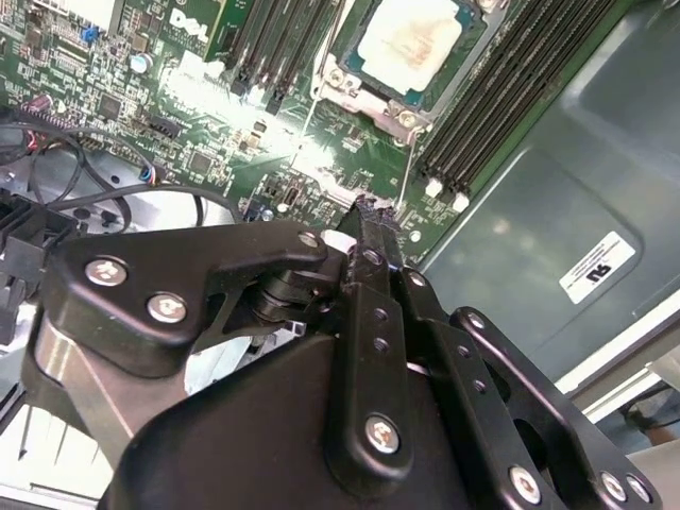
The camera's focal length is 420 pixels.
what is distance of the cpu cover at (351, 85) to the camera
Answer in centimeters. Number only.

23.1

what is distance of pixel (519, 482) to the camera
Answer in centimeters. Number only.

6.5

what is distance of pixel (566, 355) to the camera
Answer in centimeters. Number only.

15.5

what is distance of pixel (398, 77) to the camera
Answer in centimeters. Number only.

22.4

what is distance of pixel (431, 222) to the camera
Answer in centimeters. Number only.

28.4

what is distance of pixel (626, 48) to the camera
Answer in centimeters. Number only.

21.0

